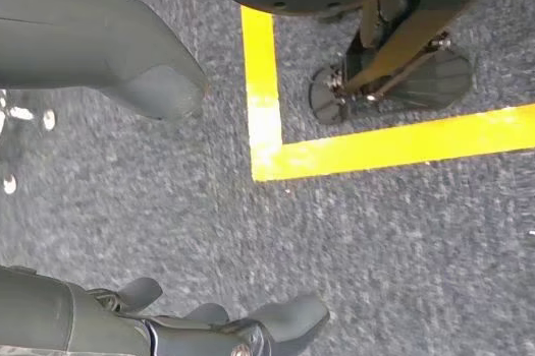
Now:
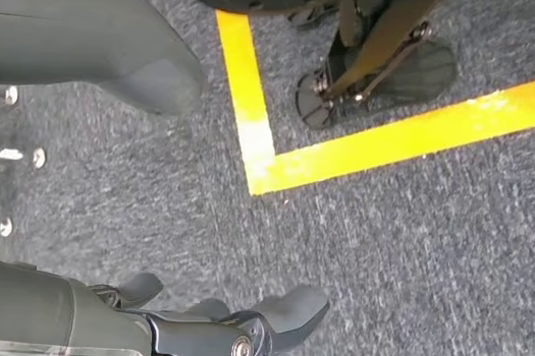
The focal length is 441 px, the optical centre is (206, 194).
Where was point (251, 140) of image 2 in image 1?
[259, 127]
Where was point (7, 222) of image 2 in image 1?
[11, 179]
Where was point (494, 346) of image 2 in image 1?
[470, 352]
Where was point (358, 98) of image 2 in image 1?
[370, 98]
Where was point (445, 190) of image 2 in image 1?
[444, 198]
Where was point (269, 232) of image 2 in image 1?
[267, 218]
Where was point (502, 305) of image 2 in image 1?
[483, 315]
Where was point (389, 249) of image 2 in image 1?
[381, 249]
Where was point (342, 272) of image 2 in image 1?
[333, 265]
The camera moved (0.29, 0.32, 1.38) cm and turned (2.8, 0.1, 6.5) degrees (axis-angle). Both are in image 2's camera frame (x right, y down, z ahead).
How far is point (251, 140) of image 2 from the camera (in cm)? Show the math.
Same point in image 1: (259, 127)
Lens distortion: small
Without the rotation = (259, 127) rotated by (-2.8, -0.1, -6.5) degrees = (251, 143)
Parallax in y = 143 − 140 = 3 px, too small to triangulate
Depth ≈ 79.6 cm
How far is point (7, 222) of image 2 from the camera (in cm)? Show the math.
Same point in image 1: (11, 179)
Lens distortion: small
Without the rotation = (11, 179) rotated by (-2.8, -0.1, -6.5) degrees = (11, 223)
Parallax in x = 11 − 7 = 4 px, too small to triangulate
Depth ≈ 112.9 cm
